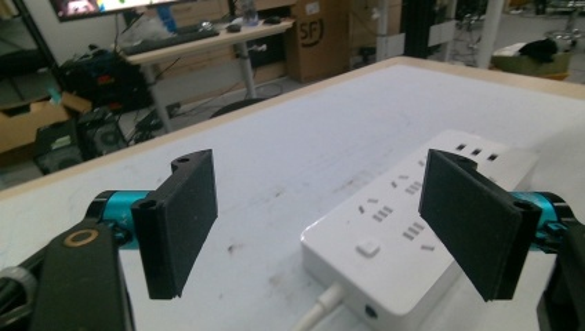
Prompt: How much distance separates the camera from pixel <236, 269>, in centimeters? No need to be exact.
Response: 23 cm, roughly.

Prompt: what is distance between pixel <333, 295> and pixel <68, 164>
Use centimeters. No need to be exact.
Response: Looks like 152 cm.

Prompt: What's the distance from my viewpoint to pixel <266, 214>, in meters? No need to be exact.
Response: Approximately 0.28 m.

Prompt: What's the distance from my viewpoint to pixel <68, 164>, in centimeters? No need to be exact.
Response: That's 131 cm.

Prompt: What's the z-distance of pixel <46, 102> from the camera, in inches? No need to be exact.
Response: It's roughly 83 in from the lens.

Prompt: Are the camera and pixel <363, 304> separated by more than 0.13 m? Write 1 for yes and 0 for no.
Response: 1

